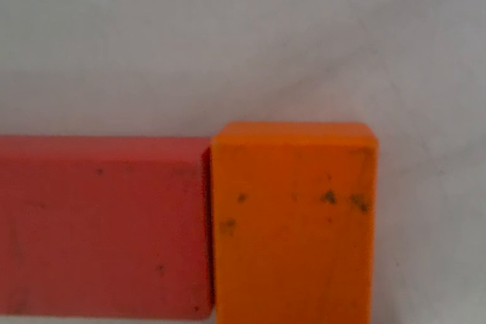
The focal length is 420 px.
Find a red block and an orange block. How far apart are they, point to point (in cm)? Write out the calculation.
Red block: at (41, 227), depth ≈ 7.0 cm
Orange block: at (293, 282), depth ≈ 7.3 cm
Difference across the image ≈ 4.3 cm
Depth difference = 7.3 − 7.0 = 0.3 cm
Straight-line distance = √(difference across the image² + depth difference²) = √(4.3² + 0.3²) = 4.3 cm
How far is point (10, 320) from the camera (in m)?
0.091
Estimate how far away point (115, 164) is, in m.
0.070
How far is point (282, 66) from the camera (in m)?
0.078
